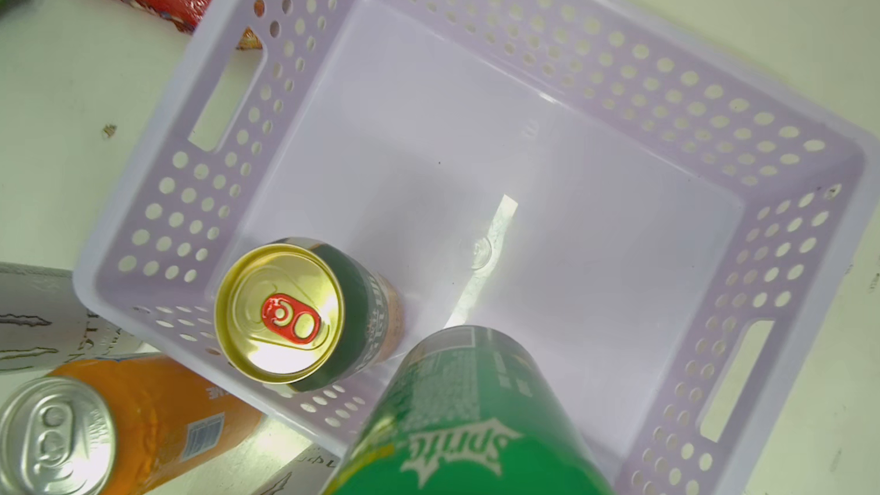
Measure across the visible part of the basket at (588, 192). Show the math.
Real size ≈ 35.3 cm
Edges: (176, 71), (791, 384)
Size in the image = sqrt((791 - 176)^2 + (384 - 71)^2) = 690 px
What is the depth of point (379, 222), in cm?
27.6
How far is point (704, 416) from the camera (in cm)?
22.4
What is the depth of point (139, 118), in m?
0.279
